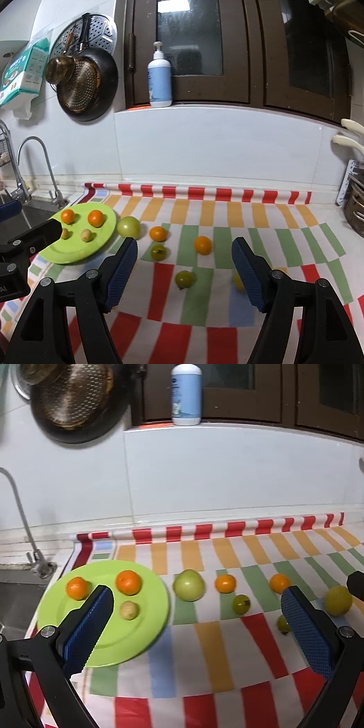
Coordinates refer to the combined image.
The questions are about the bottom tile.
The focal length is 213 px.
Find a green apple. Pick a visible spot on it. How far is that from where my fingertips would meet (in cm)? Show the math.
Where the fingertips would meet: at (196, 583), depth ≈ 13.1 cm
Green apple: at (188, 585), depth ≈ 30.6 cm
Forward = object depth - fingertip depth = 30.6 - 13.1 = 17.5 cm
Right of the fingertips ≈ -1.2 cm
Down from the fingertips ≈ 5.0 cm
Distance = sqrt(forward^2 + right^2 + down^2) = sqrt(17.5^2 + (-1.2)^2 + 5.0^2) = 18.2 cm
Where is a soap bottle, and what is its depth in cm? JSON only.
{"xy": [186, 386], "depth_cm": 34.8}
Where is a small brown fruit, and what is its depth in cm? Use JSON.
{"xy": [129, 610], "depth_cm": 27.5}
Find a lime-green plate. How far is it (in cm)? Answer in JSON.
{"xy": [144, 639], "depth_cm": 24.2}
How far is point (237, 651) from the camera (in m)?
0.242
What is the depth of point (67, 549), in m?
0.446
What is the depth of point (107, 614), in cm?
9.8
